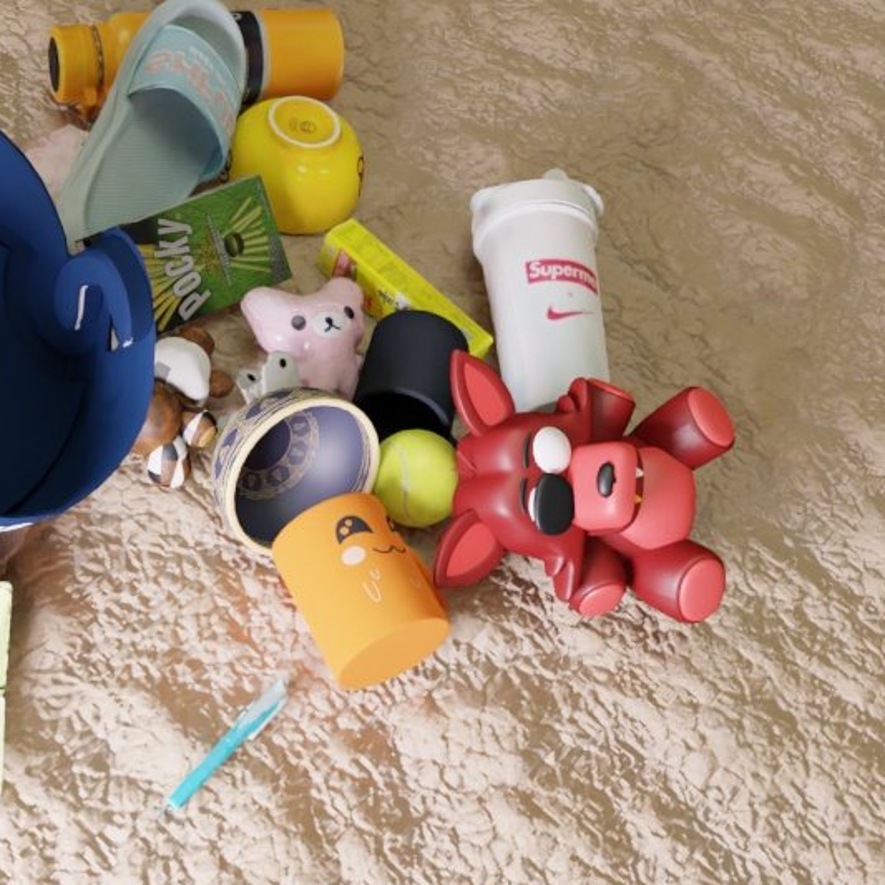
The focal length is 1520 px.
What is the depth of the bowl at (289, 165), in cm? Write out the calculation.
Edges: (296, 96), (296, 235)
True span across the view ≈ 10.9 cm
Apparent span = 235 - 96 = 139 px
Depth = focal length × true span / apparent span = 1520 × 10.9 / 139 = 119.2 cm
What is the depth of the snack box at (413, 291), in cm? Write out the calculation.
Edges: (330, 229), (480, 358)
True span across the view ≈ 14.8 cm
Apparent span = √((480 - 330)² + (358 - 229)²) = 198 px
Depth = focal length × true span / apparent span = 1520 × 14.8 / 198 = 113.6 cm
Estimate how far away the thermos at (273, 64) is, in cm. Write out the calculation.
Edges: (47, 70), (345, 44)
True span across the view ≈ 24.0 cm
Apparent span = √((345 - 47)² + (70 - 44)²) = 299 px
Depth = focal length × true span / apparent span = 1520 × 24.0 / 299 = 122.0 cm
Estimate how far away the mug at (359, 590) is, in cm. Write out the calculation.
Edges: (316, 504), (405, 671)
True span across the view ≈ 11.9 cm
Apparent span = √((405 - 316)² + (671 - 504)²) = 189 px
Depth = focal length × true span / apparent span = 1520 × 11.9 / 189 = 95.7 cm
